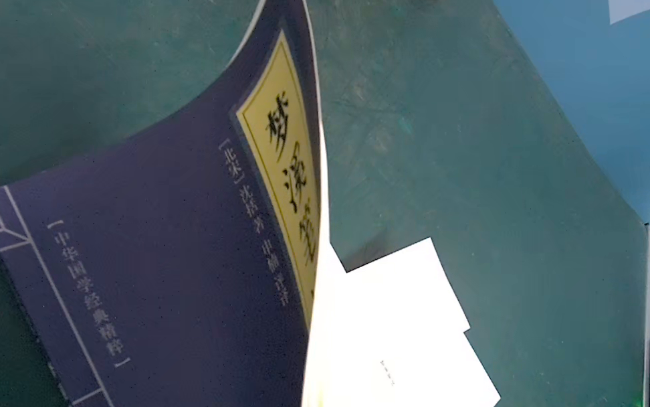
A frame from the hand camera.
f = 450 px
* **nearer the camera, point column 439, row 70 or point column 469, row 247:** Point column 469, row 247
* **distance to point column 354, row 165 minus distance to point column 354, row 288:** 4 centimeters
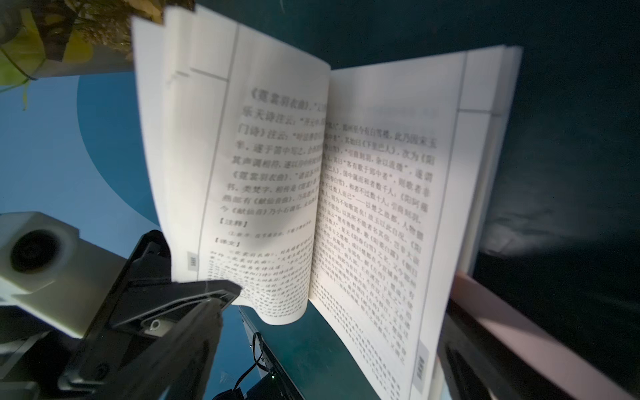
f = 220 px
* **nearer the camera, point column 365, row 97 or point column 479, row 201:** Point column 479, row 201
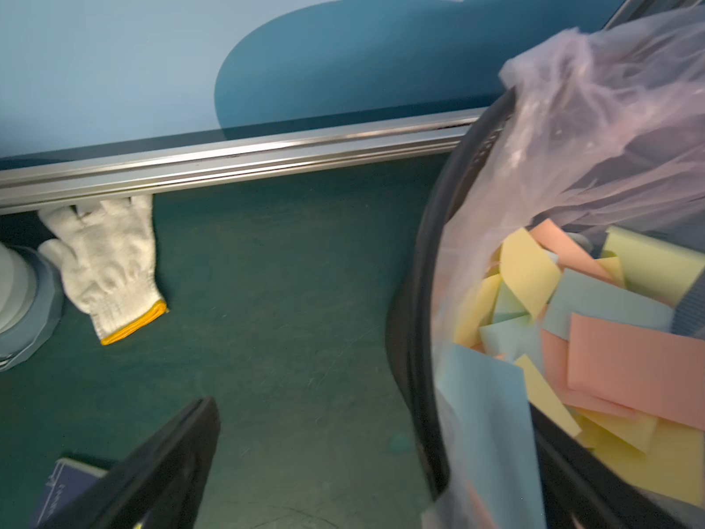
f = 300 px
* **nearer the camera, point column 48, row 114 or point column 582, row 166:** Point column 582, row 166
